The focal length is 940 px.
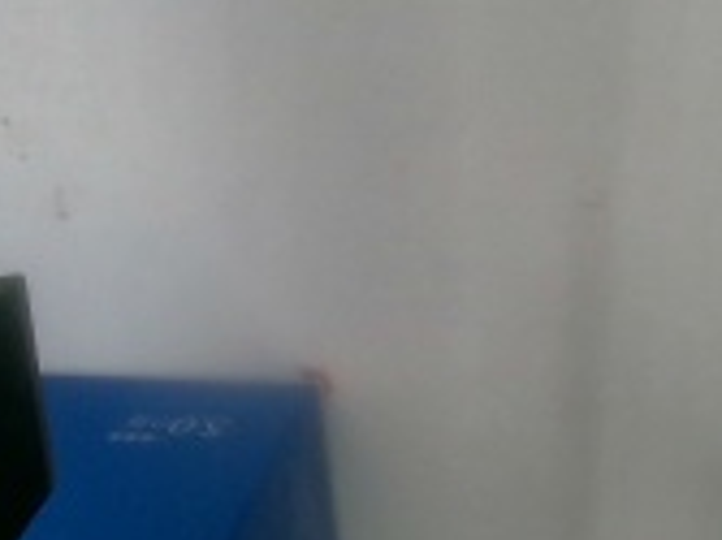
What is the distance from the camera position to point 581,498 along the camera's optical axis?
294 millimetres

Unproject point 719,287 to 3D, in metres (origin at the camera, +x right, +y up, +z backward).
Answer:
(0.101, -0.005, -0.258)

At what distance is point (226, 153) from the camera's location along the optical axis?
275mm

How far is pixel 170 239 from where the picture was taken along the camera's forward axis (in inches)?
11.42

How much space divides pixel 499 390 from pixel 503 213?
0.06m

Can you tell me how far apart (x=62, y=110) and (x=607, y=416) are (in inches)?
7.35

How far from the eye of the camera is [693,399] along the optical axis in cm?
27.3

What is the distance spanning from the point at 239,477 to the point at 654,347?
0.12 m

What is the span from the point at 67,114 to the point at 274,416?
10.8 cm

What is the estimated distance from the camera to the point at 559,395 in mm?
281

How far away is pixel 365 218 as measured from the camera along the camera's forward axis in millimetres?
273

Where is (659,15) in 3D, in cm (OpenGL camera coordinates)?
(7.6, 6.5, -23.5)

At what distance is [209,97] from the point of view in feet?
0.89

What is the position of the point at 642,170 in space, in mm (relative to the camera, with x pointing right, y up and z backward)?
(76, 27, -251)

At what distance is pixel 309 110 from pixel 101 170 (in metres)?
0.07

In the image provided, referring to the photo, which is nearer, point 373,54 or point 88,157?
point 373,54

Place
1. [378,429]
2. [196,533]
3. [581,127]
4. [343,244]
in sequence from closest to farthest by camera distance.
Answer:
[196,533] → [581,127] → [343,244] → [378,429]

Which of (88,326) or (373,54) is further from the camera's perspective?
(88,326)

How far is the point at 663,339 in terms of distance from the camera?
0.27m

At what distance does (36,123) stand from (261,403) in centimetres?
10.7

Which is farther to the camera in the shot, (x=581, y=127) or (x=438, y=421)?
(x=438, y=421)

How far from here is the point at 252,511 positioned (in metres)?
0.24

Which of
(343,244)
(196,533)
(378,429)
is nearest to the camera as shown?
(196,533)
